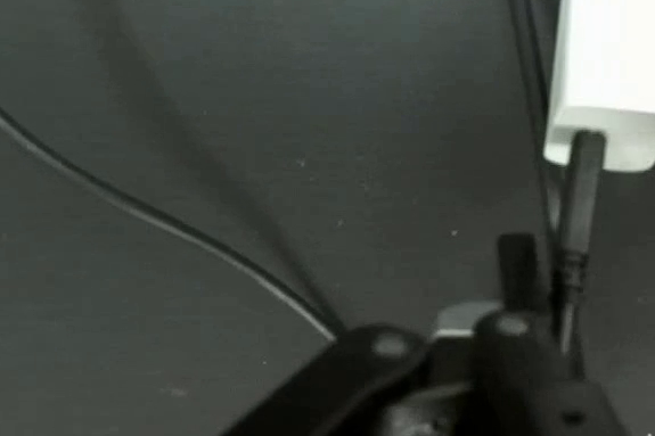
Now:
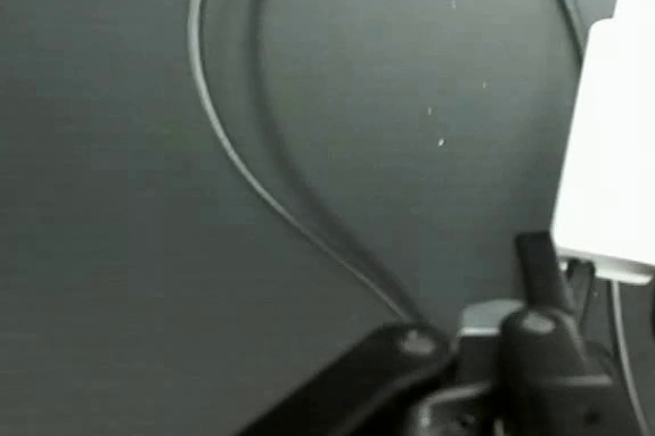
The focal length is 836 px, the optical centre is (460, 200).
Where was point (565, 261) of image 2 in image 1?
moved
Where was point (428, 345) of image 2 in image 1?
on the gripper
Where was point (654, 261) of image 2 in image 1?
moved
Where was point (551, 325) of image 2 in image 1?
on the gripper
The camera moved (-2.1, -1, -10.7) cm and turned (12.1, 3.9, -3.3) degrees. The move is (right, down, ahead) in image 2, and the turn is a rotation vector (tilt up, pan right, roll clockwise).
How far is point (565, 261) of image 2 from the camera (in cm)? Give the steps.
Match in image 1: it moved, so can't triangulate
Estimated depth ≈ 17.2 cm
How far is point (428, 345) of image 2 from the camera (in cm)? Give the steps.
Match in image 1: it moves with the camera, so can't triangulate
Estimated depth ≈ 11.9 cm
